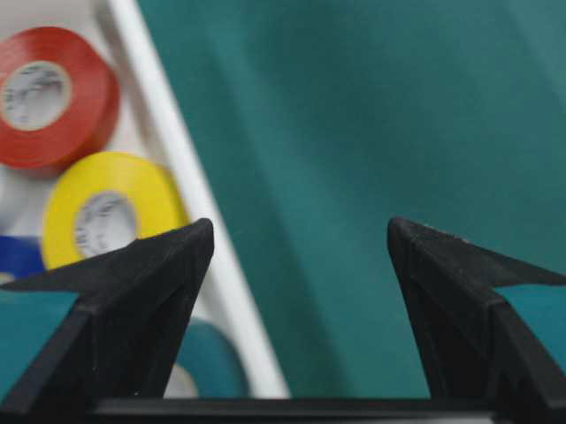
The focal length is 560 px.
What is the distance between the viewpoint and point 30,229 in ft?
1.002

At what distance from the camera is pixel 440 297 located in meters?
0.123

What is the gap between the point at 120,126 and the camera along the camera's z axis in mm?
290

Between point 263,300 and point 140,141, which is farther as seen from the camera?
point 140,141

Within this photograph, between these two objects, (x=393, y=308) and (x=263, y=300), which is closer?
(x=393, y=308)

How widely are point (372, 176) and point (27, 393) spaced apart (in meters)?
0.182

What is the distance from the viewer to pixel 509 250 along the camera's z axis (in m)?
0.221

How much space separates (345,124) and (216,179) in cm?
6.7

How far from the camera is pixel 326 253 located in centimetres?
24.8

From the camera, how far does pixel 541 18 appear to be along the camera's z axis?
22.2cm

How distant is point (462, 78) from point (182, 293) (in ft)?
0.493

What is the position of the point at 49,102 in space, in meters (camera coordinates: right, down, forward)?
(-0.117, -0.055, 0.292)

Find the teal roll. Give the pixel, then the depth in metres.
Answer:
(208, 362), 0.244 metres

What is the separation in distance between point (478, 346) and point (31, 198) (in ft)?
0.868

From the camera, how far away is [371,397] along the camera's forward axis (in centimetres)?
24.1

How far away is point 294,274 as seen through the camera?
0.829ft

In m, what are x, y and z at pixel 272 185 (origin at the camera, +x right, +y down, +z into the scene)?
(-0.001, -0.011, 0.260)
